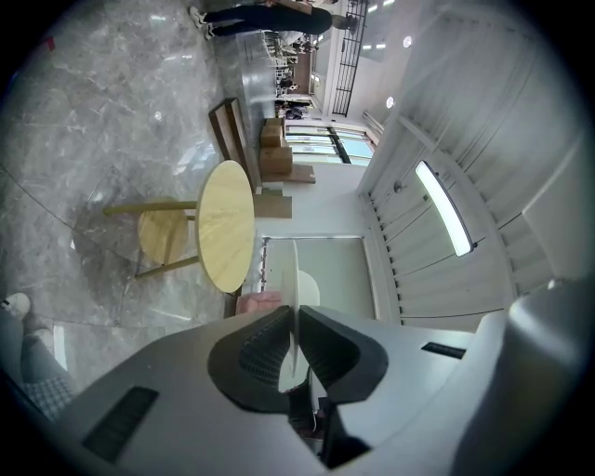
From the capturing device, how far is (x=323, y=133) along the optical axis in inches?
195.49

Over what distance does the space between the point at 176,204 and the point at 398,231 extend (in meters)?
2.836

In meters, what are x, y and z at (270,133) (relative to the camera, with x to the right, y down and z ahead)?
(-0.518, -2.277, 2.607)

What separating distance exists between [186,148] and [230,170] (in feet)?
3.306

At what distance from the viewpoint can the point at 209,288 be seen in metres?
1.428

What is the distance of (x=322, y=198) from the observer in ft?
10.112

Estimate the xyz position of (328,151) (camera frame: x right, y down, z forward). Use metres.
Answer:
(1.212, -3.075, 4.401)

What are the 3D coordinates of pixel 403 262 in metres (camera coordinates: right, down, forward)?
(1.821, 0.404, 1.995)

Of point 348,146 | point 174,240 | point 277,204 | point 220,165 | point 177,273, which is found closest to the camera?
point 220,165

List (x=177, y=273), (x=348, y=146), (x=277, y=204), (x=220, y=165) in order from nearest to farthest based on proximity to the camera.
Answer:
1. (x=220, y=165)
2. (x=177, y=273)
3. (x=277, y=204)
4. (x=348, y=146)

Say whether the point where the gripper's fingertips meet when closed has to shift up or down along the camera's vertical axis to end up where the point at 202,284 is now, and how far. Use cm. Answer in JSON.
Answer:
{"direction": "down", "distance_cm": 43.0}

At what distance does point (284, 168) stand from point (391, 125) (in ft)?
7.138

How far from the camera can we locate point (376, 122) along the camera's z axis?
4507 mm

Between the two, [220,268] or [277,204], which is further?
[277,204]

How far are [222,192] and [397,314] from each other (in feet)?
9.669

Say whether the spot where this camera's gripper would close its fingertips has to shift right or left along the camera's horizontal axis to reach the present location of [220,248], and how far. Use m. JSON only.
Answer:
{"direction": "left", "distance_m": 0.268}

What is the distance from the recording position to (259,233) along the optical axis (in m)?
2.682

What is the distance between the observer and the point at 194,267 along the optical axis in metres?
1.205

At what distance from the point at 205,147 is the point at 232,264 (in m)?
1.490

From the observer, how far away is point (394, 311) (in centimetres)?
198.1

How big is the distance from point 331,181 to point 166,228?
3.429m

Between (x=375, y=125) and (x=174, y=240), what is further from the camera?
(x=375, y=125)

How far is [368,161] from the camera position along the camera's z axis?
167.67 inches

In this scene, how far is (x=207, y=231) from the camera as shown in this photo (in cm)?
37.9

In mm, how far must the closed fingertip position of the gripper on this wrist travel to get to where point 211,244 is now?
396

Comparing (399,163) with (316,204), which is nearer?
(399,163)

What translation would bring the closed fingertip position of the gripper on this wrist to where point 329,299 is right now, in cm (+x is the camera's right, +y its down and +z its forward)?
(63.0, 105.3, 226.6)
